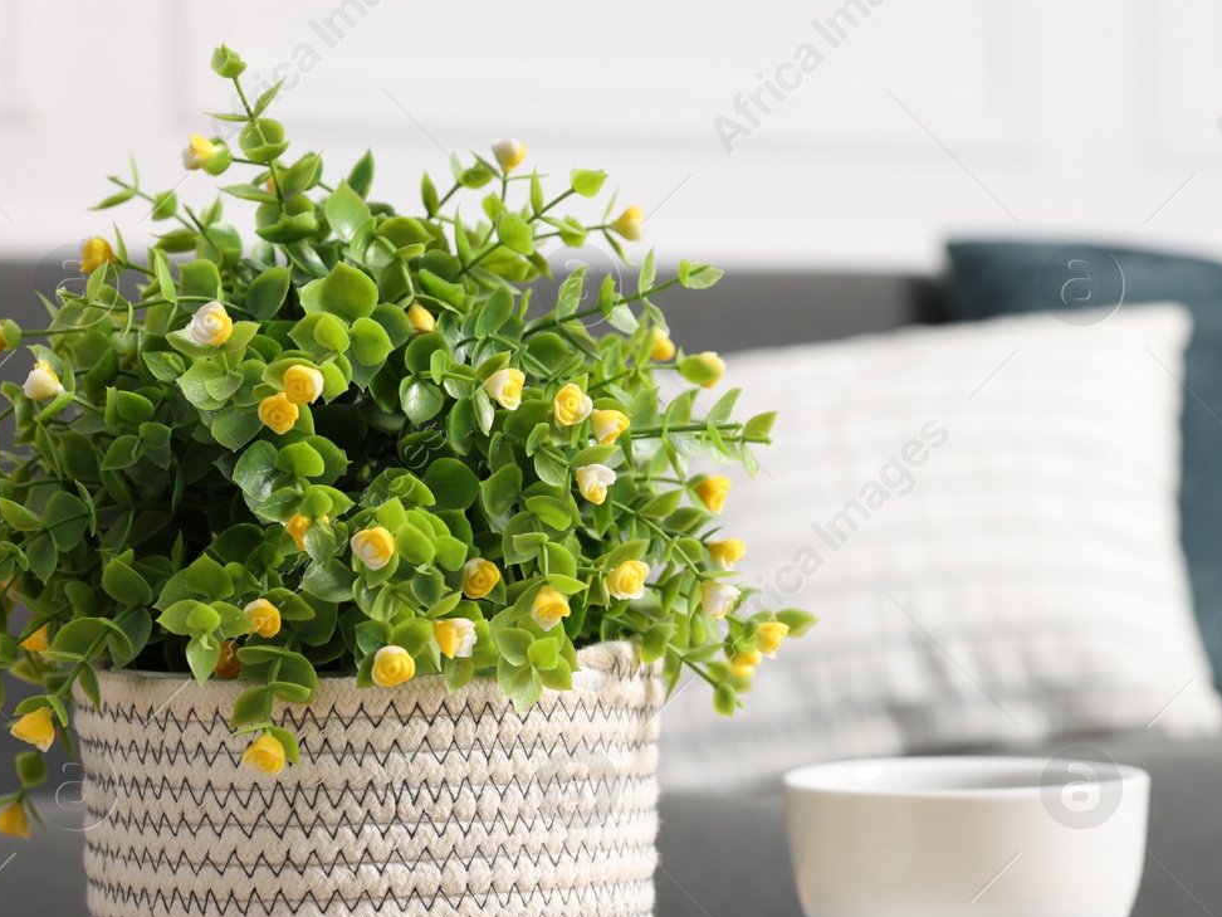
[request] Estimate the camera's range to the white ceramic cup at (968, 866). No need to be exact.
[reply] 33 inches
[request] For this image, determine the depth of the woven basket planter at (371, 906). No need to be exact.
[reply] 29 inches
